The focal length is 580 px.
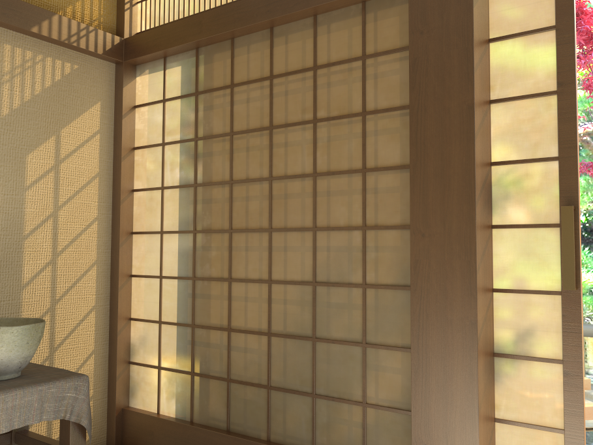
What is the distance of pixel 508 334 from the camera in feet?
7.40

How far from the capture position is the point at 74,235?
3.15m

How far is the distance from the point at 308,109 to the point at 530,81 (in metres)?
0.96

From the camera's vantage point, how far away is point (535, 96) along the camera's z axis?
223cm

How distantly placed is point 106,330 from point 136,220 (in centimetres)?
65

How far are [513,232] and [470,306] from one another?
0.36 m

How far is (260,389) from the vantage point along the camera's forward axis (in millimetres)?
2790

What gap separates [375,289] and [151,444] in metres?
1.60

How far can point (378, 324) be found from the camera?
2.45m

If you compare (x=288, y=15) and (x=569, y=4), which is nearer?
(x=569, y=4)

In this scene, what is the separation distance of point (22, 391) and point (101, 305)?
3.60 feet

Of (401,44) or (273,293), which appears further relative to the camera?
(273,293)

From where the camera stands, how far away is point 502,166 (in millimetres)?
2294

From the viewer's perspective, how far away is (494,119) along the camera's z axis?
2320mm

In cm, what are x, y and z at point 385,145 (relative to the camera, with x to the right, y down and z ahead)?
(38, -33, 247)

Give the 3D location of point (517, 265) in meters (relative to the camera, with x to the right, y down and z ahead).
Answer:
(0.85, 0.17, 2.25)

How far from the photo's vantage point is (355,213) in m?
2.54

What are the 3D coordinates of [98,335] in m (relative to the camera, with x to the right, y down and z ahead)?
(-1.12, 0.64, 3.26)

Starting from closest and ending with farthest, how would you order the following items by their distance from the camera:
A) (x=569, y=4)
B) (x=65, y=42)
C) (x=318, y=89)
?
1. (x=569, y=4)
2. (x=318, y=89)
3. (x=65, y=42)

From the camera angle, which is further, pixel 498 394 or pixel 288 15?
pixel 288 15

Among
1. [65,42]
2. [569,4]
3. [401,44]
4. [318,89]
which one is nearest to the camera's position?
[569,4]

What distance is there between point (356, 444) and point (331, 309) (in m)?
0.58

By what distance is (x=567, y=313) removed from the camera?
6.99ft
